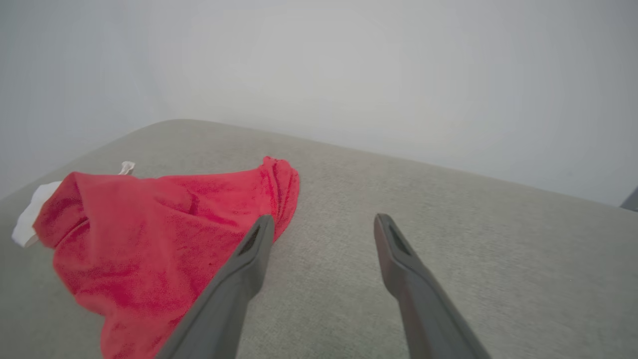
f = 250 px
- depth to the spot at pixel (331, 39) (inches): 18.7
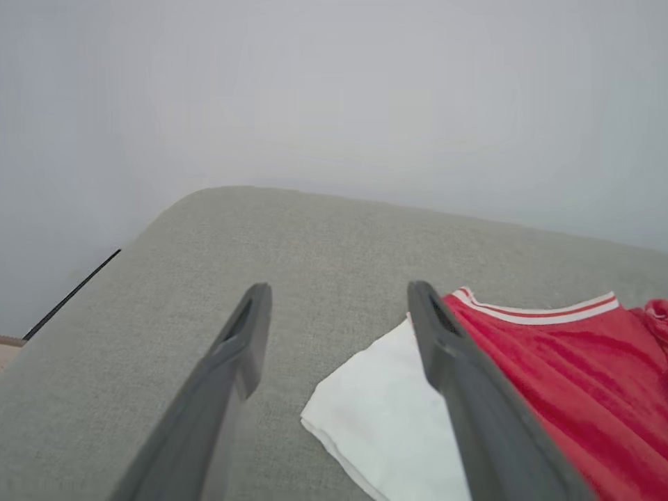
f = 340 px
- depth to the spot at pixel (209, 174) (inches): 24.6
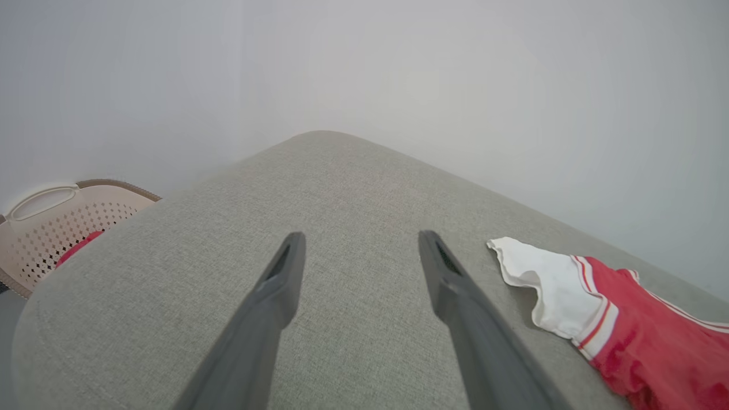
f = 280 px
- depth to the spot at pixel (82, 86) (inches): 17.2
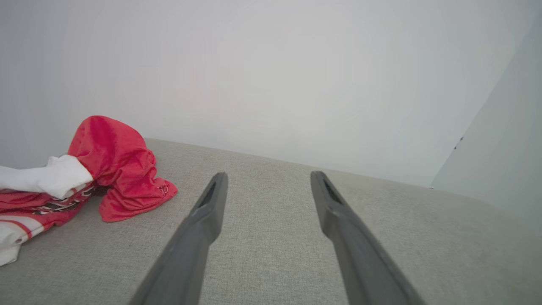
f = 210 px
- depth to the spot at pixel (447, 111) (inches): 24.8
